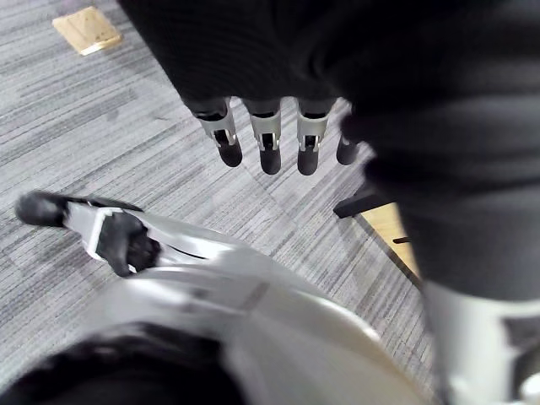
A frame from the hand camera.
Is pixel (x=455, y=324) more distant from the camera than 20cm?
no
